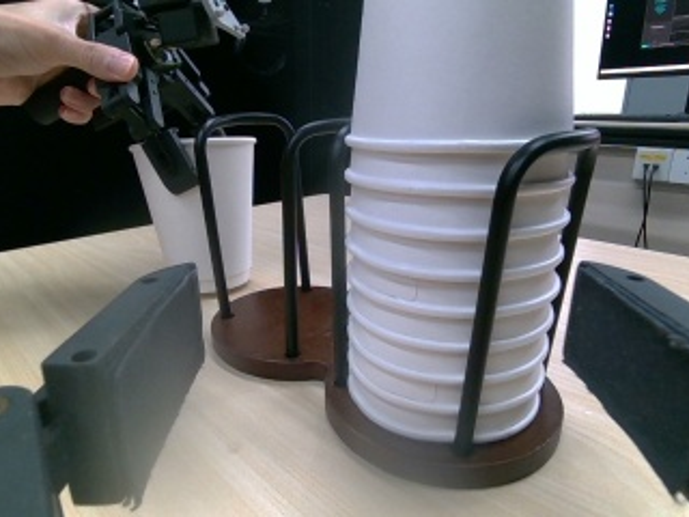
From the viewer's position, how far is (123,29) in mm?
297

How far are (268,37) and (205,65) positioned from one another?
21.6 cm

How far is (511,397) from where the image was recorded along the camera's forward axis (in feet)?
0.584

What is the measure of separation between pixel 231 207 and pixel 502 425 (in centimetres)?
23.2

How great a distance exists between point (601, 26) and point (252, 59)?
120.8cm

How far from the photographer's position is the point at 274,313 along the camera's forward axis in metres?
0.295

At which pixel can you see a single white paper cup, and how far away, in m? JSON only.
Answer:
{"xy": [179, 216], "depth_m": 0.329}

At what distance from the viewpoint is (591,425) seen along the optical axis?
208 mm

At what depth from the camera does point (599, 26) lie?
162.1cm

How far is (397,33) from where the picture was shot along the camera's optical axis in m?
0.147

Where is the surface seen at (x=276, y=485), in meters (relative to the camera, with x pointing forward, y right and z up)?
(0.177, -0.026, -0.086)

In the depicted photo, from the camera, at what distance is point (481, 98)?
0.141 m

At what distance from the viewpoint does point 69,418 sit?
0.222 ft

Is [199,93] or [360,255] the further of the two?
[199,93]

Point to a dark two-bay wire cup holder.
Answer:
(259,332)

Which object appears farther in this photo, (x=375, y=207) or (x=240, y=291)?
(x=240, y=291)

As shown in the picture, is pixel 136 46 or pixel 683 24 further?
pixel 683 24

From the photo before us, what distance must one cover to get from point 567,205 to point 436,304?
0.060 m

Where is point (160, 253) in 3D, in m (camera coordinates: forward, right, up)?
(0.457, -0.180, 0.005)
